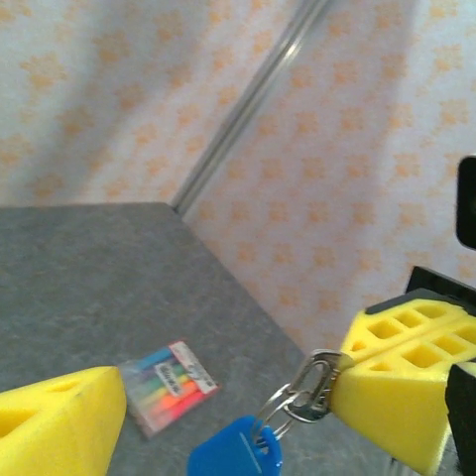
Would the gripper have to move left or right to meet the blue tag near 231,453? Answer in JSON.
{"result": "left"}
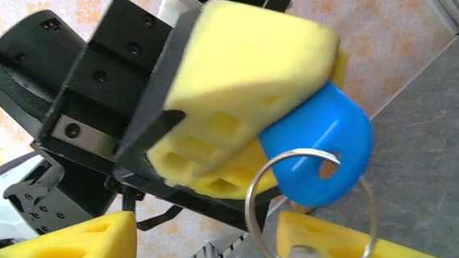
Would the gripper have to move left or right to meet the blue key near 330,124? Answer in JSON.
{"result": "right"}
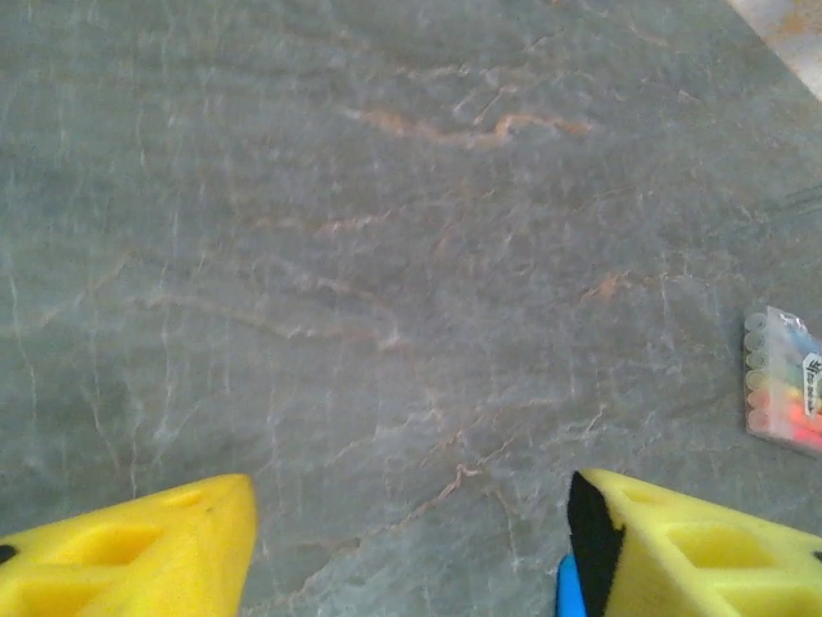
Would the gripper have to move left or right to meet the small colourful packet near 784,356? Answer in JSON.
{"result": "right"}
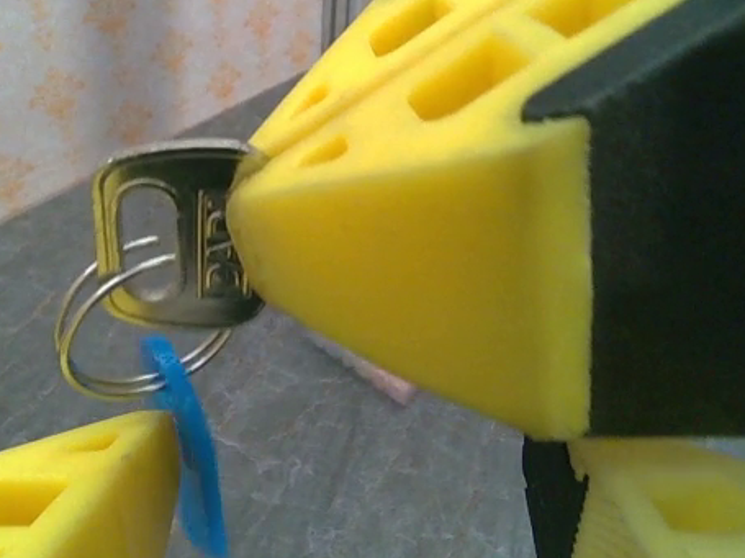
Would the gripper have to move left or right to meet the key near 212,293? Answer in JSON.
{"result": "left"}
